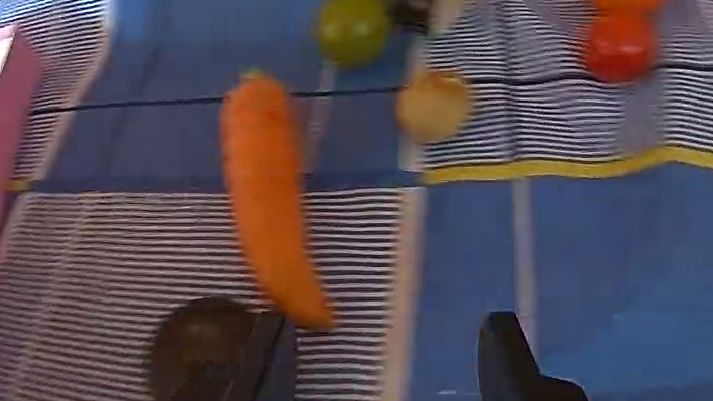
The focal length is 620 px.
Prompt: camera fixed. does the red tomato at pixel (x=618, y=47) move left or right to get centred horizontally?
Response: left

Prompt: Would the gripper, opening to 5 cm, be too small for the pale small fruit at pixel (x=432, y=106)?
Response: No

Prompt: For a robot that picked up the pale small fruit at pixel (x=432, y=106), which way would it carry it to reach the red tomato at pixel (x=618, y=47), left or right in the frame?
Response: right

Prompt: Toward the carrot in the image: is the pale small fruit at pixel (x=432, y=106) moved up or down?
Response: down

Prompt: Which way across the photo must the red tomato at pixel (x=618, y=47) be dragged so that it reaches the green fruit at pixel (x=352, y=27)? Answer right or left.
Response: left

